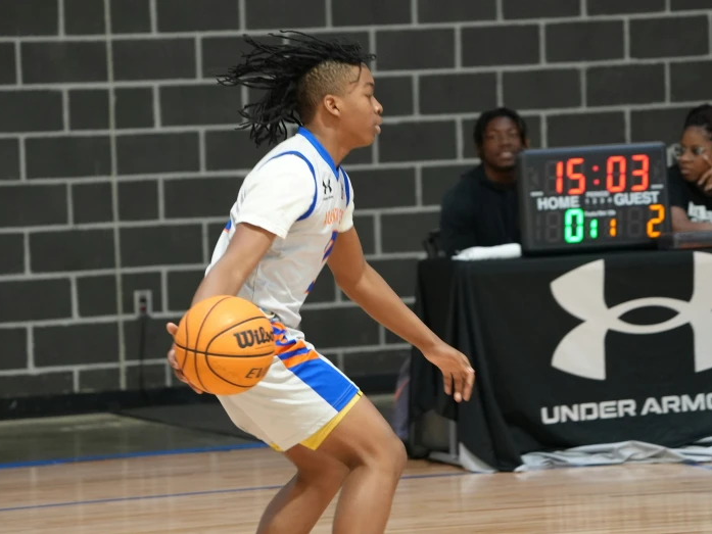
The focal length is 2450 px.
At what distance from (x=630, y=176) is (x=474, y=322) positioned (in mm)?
1094

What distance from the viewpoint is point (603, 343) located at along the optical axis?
1135 cm

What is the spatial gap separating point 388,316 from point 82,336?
29.7 feet

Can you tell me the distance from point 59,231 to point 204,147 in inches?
43.9

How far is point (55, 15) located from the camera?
15.7 meters

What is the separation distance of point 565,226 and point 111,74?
17.4 feet

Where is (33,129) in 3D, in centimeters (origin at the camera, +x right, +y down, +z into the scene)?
(-208, -89, 1576)

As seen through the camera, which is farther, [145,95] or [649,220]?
[145,95]

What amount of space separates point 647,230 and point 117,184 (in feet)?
17.4

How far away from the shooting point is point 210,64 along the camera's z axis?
1610cm

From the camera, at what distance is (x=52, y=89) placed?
15.8 metres

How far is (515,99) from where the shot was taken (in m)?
16.8

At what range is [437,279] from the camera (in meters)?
11.6

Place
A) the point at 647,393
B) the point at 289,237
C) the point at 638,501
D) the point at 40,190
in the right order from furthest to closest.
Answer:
the point at 40,190, the point at 647,393, the point at 638,501, the point at 289,237

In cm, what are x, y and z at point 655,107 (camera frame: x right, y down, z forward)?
(208, -111, 1700)

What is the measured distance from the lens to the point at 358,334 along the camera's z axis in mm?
16593

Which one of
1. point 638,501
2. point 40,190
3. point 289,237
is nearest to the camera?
point 289,237

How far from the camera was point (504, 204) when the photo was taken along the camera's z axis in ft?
42.8

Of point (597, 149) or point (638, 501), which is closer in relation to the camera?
point (638, 501)

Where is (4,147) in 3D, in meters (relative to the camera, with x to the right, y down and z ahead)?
(-2.26, -0.77, 15.71)

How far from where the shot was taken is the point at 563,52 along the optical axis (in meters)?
16.8

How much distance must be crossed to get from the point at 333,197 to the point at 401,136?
398 inches
